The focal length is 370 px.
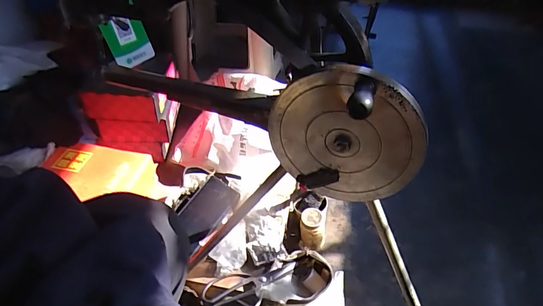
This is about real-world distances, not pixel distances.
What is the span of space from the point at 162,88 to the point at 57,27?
603 millimetres

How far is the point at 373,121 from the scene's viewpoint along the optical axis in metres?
0.38

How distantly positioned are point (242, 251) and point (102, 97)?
43.9 centimetres

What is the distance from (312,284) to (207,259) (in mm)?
194

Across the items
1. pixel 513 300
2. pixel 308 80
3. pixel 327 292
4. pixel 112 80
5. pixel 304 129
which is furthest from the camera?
pixel 513 300

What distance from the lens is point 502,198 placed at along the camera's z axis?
3.174ft

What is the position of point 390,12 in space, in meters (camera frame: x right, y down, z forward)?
(0.445, -0.527, 1.401)

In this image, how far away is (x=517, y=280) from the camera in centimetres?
74.1

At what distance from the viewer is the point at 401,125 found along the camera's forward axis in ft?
1.19

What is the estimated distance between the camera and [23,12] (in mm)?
877

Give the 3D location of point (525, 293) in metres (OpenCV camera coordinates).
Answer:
(0.490, 0.270, 0.720)

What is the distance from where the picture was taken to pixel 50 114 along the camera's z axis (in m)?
0.81

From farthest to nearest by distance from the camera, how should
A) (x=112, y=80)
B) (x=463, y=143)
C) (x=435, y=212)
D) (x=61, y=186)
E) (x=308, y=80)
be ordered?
(x=463, y=143) > (x=435, y=212) > (x=112, y=80) > (x=308, y=80) > (x=61, y=186)

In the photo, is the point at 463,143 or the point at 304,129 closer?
the point at 304,129

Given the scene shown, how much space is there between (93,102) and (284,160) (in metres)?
0.55

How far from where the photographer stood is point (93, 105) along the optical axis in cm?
80.7

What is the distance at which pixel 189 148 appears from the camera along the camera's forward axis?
0.94 metres

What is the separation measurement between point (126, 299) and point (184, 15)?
2.331 feet

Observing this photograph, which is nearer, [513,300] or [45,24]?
[513,300]

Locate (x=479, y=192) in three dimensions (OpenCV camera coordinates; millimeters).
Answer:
(537, 103, 963)

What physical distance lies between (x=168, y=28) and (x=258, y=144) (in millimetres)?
351

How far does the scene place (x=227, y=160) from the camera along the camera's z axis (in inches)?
34.12

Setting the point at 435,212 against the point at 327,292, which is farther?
the point at 435,212
